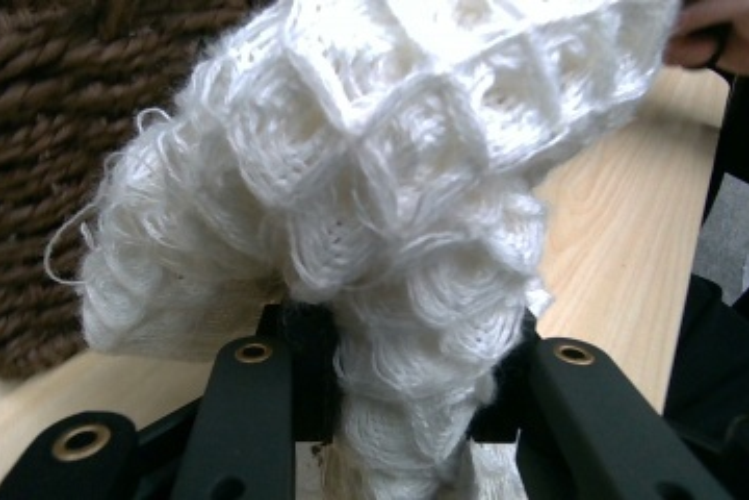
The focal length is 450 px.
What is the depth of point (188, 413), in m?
0.069
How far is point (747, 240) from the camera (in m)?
1.268
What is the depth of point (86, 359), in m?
0.163
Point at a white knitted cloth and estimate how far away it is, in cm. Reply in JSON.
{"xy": [352, 151], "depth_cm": 5.7}
